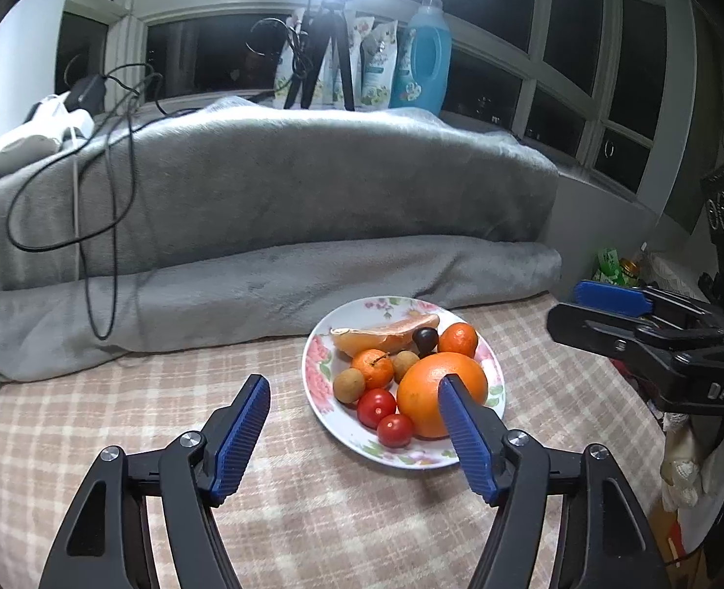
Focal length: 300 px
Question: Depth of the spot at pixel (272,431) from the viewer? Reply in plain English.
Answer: That's 21.5 cm.

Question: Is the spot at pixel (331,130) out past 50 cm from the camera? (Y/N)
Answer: N

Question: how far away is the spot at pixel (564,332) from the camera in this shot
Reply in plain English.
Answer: Roughly 11.1 cm.

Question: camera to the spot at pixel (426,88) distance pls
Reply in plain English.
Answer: About 50.7 cm.

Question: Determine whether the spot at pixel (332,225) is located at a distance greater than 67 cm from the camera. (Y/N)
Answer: N

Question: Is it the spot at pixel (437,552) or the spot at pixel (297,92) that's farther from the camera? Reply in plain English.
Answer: The spot at pixel (297,92) is deeper.

